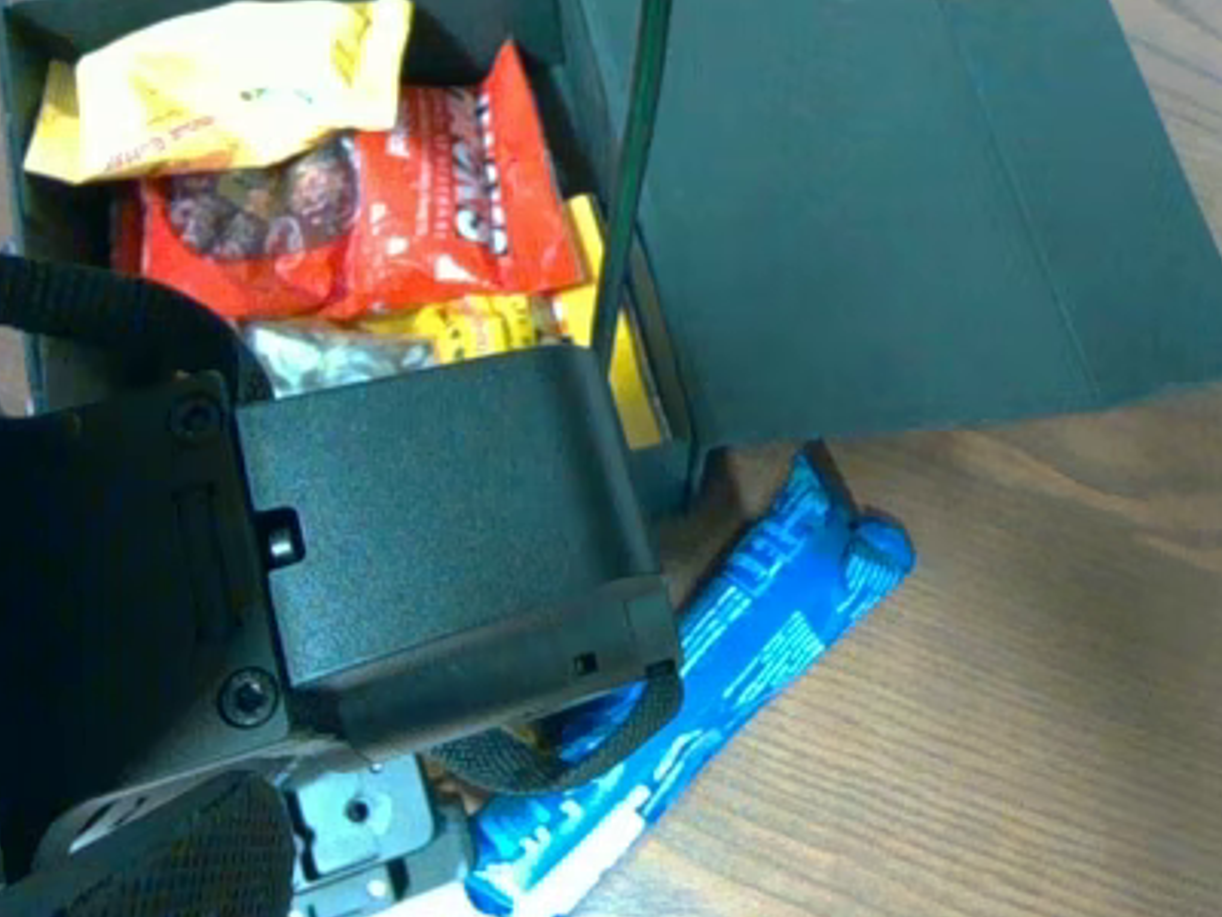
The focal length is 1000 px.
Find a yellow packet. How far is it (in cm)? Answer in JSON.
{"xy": [218, 93], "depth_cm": 31.3}
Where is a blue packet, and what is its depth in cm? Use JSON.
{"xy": [823, 557], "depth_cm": 32.2}
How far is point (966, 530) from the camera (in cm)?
37.4
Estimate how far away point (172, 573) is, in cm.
12.8
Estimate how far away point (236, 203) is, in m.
0.320
